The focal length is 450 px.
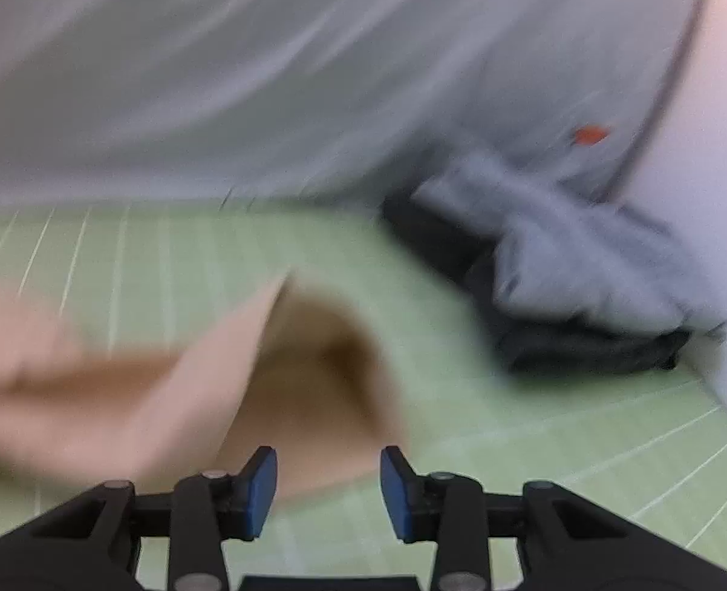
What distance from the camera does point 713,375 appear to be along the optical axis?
1.469 ft

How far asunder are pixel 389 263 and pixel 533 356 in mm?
169

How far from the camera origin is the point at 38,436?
166 mm

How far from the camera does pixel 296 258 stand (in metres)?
0.380

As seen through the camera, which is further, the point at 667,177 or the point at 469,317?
the point at 667,177

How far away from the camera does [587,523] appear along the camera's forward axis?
7.2 cm

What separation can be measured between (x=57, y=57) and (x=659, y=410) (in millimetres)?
646

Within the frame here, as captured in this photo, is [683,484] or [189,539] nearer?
[189,539]

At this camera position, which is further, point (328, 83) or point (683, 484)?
point (328, 83)

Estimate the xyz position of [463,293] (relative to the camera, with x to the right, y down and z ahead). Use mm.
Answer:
(93, -3, 415)

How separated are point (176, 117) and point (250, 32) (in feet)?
0.334

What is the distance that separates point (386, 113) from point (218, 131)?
163 millimetres

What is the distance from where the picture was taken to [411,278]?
413mm

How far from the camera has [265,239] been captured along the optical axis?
1.281 feet

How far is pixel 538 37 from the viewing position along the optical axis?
1.339 feet

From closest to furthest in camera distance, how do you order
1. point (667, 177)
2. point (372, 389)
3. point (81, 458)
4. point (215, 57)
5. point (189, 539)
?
point (189, 539) < point (81, 458) < point (372, 389) < point (215, 57) < point (667, 177)

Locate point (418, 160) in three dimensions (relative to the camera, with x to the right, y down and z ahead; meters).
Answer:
(0.059, -0.143, 0.464)

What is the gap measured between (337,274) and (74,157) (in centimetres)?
26.8

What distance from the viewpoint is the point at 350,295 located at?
1.173 ft

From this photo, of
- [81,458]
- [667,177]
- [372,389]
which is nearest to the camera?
[81,458]

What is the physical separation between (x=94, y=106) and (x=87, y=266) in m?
0.156

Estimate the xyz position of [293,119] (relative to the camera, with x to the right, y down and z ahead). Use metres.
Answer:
(-0.063, -0.168, 0.406)

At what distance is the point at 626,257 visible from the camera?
0.411 metres
